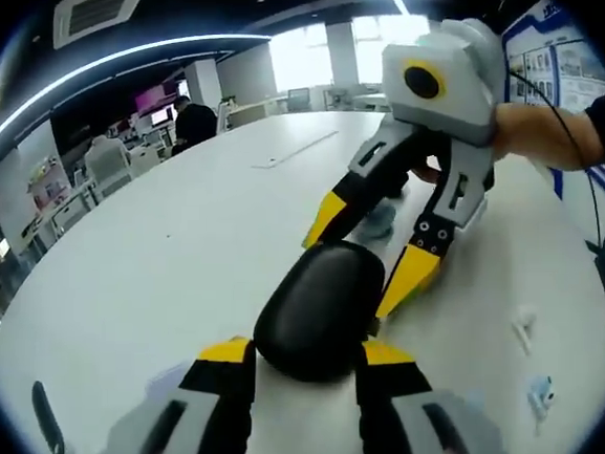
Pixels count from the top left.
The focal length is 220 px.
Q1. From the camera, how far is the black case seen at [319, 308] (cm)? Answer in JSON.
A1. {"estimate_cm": 10.2}

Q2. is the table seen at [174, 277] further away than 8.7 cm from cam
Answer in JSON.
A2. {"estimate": true}

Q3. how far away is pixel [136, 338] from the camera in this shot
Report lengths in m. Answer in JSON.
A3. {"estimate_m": 0.134}

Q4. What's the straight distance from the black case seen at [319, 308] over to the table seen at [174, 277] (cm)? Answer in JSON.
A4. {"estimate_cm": 16.5}

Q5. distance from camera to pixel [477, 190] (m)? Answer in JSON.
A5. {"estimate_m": 0.098}

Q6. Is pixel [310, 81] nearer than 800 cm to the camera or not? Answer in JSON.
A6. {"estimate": true}

